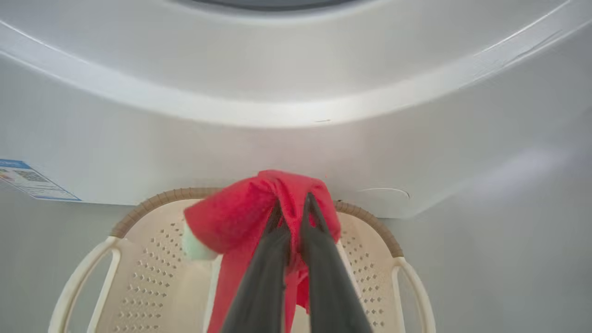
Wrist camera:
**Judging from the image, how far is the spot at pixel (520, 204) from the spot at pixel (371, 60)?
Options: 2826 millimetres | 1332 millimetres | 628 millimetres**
628 millimetres

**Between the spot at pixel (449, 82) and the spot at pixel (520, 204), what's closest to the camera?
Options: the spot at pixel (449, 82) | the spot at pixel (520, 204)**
the spot at pixel (449, 82)

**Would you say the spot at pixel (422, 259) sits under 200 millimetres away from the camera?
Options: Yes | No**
No

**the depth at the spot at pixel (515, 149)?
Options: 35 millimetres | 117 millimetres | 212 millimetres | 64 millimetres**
212 millimetres

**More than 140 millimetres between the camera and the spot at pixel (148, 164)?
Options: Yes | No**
Yes

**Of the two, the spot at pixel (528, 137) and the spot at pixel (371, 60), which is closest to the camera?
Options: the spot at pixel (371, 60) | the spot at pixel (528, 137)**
the spot at pixel (371, 60)

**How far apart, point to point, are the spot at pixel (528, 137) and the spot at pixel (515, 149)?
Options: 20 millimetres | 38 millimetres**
20 millimetres

